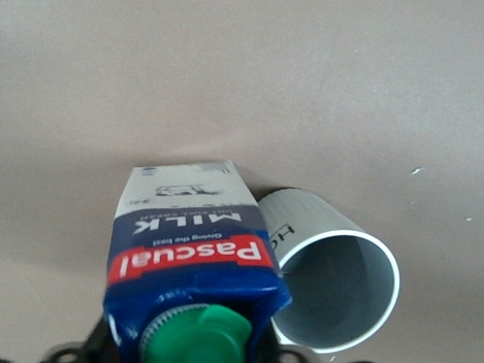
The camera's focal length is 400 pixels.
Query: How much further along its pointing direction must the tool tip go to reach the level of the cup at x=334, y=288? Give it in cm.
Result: The cup at x=334, y=288 is 11.1 cm ahead.
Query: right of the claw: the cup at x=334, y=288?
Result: Yes
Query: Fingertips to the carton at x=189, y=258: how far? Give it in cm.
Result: 4.5 cm away.
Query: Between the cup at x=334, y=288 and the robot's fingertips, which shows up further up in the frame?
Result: The cup at x=334, y=288 is further up in the frame.
